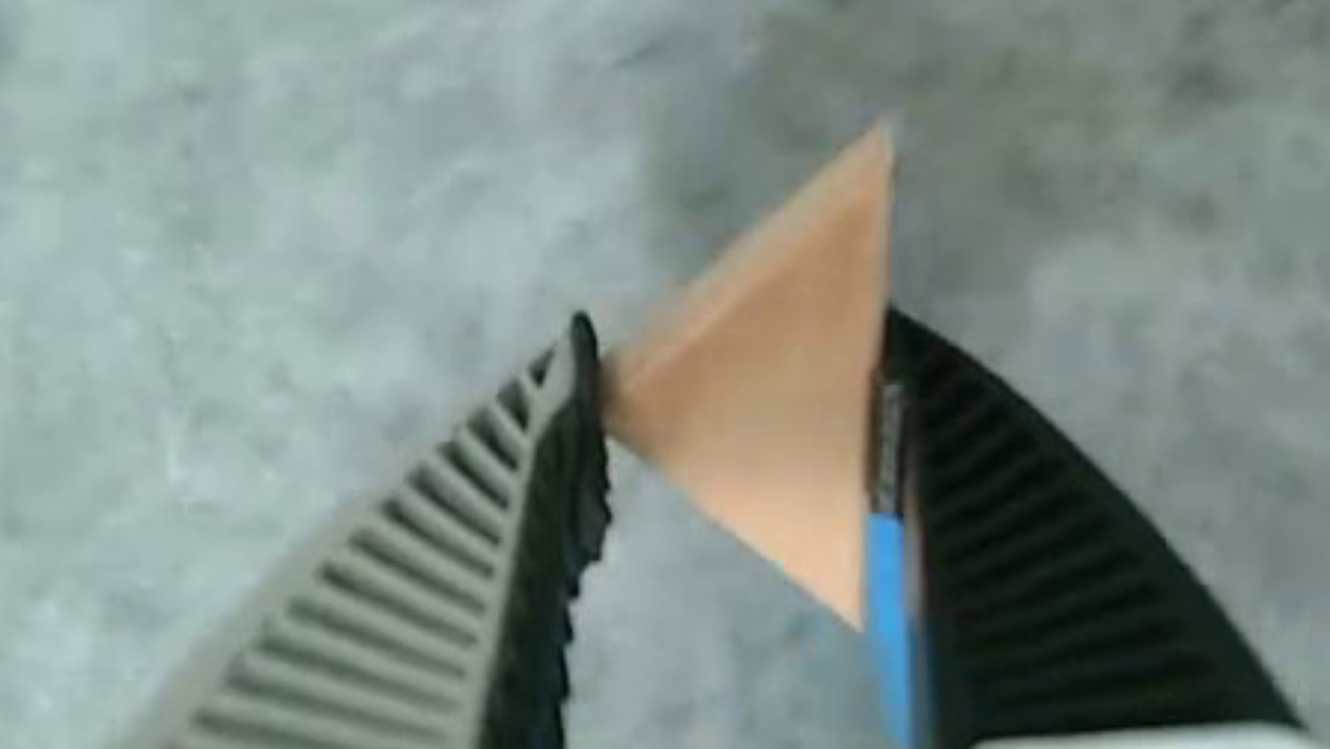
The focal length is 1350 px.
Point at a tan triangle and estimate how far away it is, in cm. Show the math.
Location: (741, 395)
Opposite edges: (616, 354), (872, 376)
Apparent size = sqrt((872 - 616)^2 + (376 - 354)^2) = 257 px
Real size: about 2.3 cm
Depth = focal length * real size / apparent size = 1350 * 2.3 / 257 = 12.1 cm
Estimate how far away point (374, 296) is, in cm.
14.5
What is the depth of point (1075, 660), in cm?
8.7
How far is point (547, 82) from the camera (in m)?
0.135
